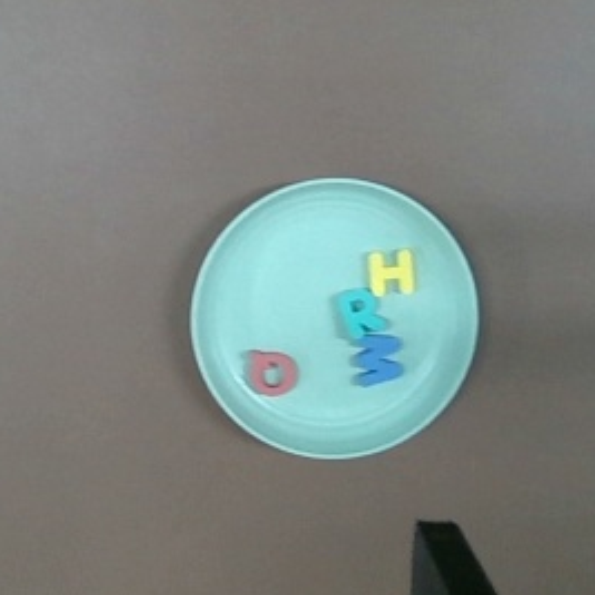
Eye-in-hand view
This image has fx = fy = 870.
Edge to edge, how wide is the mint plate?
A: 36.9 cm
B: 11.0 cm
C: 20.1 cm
C
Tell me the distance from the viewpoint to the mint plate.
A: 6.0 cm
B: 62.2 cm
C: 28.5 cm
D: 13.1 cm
B
